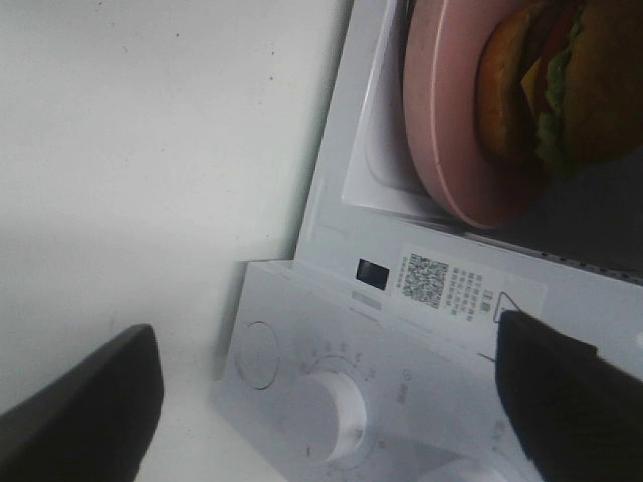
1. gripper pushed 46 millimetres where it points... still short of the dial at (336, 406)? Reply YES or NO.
YES
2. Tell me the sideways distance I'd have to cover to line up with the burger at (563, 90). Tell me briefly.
My estimate is 141 millimetres right.
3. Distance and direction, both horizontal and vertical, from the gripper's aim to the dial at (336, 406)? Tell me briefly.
7 millimetres right and 77 millimetres down to line up with the dial at (336, 406).
